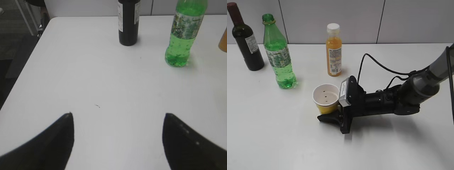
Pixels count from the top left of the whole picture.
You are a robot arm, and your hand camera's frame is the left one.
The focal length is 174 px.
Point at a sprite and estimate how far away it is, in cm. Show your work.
Location: (183, 33)
Edges: (171, 27), (196, 35)
Size in the image = √((196 - 171)² + (35 - 27)²) = 26 px
Real size ≈ 5.6 cm
Depth = focal length · real size / size in the image = 174 · 5.6 / 26 = 37.5 cm
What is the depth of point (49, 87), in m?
0.411
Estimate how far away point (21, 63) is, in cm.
55.2
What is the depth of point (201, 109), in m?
0.374
